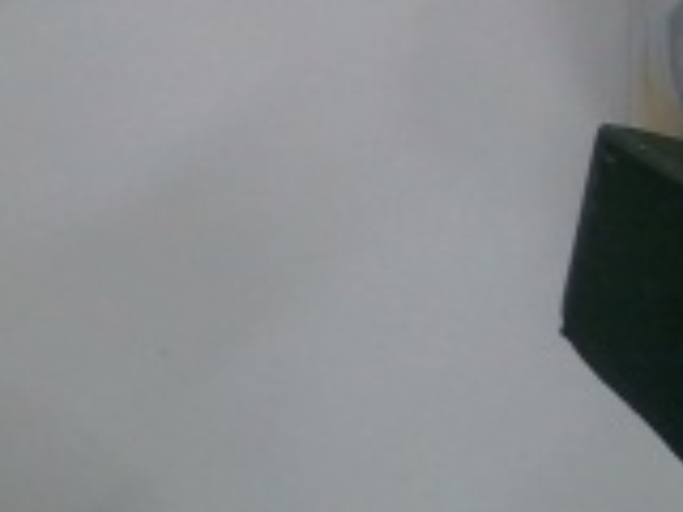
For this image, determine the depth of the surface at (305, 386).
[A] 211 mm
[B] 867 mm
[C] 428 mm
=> A
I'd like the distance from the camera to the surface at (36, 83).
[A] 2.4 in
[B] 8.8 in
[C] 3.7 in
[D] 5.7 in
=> B
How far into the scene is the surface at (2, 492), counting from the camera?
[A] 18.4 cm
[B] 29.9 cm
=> A
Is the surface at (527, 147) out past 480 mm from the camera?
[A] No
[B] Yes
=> A
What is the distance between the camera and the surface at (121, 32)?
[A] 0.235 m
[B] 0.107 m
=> A
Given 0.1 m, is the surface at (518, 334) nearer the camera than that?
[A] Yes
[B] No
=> B
